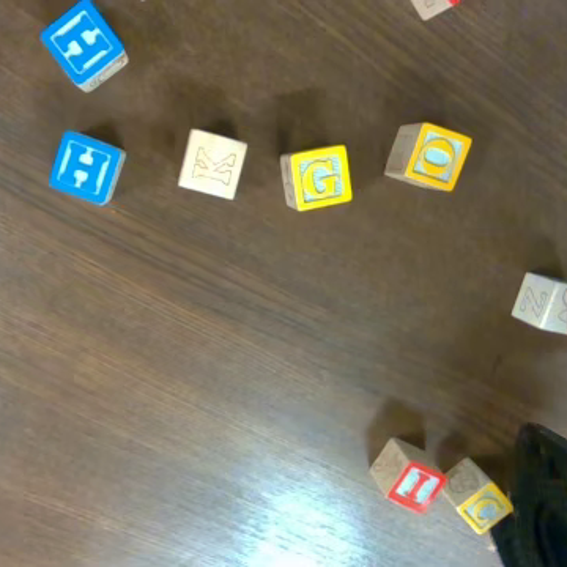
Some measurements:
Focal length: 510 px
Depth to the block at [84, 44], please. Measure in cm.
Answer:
25 centimeters
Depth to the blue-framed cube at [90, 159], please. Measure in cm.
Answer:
26 centimeters
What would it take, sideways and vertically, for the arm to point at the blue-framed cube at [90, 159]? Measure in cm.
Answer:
left: 7 centimeters / up: 1 centimeter
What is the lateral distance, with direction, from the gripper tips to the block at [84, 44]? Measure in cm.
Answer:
left: 7 centimeters
